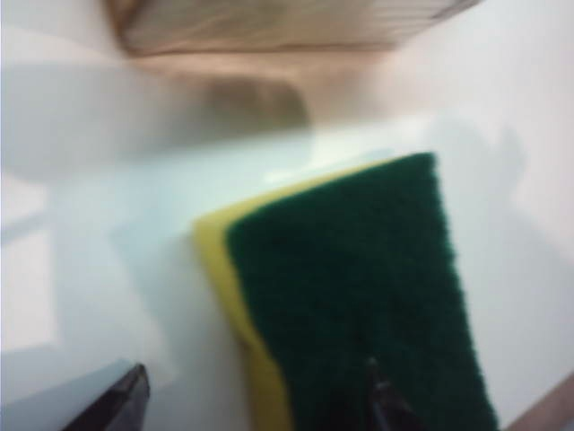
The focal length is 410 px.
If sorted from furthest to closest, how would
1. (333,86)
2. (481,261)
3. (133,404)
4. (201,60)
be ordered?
(481,261), (333,86), (201,60), (133,404)

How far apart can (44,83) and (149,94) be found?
24 millimetres

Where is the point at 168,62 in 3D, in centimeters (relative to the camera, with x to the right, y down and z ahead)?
(-3.3, -4.1, 10.8)

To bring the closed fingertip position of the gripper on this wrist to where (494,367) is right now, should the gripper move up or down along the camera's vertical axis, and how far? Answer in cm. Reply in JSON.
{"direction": "down", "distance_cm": 2.7}

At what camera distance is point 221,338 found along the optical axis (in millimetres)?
117

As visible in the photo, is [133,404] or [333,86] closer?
[133,404]

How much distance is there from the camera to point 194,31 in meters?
0.09

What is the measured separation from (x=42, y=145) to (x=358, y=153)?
9.3 cm

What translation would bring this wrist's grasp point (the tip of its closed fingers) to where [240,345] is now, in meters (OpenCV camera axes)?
(-0.007, 0.000, 0.025)

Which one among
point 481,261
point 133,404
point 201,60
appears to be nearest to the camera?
point 133,404

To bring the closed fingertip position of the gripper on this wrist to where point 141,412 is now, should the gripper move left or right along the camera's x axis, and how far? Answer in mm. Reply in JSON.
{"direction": "left", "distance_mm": 26}

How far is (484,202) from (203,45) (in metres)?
0.13

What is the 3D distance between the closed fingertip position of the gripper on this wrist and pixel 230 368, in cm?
2.6

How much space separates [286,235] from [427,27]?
0.274 ft

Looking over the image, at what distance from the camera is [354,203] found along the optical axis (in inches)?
4.68

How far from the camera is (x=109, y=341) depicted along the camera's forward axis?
0.338 feet

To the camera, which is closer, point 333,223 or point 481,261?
point 333,223

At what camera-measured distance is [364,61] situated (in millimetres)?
143

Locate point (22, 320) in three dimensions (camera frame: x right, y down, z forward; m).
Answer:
(-0.063, 0.024, 0.094)

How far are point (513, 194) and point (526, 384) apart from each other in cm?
8.8

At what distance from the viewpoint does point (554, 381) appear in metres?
0.20

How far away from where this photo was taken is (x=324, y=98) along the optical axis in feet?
0.44

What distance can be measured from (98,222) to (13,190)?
1.9 cm

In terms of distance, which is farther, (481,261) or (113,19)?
(481,261)

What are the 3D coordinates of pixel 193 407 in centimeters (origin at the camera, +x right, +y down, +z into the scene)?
(-2.8, 5.3, 11.3)

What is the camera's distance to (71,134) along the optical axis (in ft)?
0.32

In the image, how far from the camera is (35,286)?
3.75 inches
